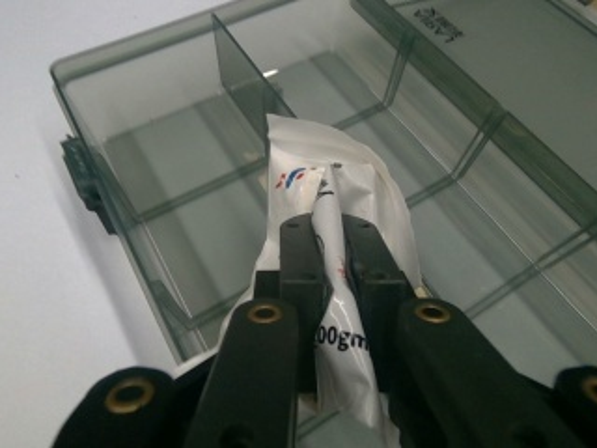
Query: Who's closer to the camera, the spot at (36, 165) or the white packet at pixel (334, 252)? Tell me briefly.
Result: the white packet at pixel (334, 252)
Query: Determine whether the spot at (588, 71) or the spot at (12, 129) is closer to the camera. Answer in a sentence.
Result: The nearer one is the spot at (12, 129).
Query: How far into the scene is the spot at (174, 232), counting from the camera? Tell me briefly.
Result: Close to 15.9 cm.
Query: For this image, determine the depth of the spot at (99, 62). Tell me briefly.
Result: About 14.8 cm.
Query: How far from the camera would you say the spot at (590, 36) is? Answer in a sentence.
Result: It's 22.4 cm away.
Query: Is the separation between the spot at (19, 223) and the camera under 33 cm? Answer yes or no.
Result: yes
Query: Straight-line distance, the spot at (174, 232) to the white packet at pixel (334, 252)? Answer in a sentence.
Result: That's roughly 9.0 cm.
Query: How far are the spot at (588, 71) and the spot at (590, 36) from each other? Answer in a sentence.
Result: It's about 2.8 cm.
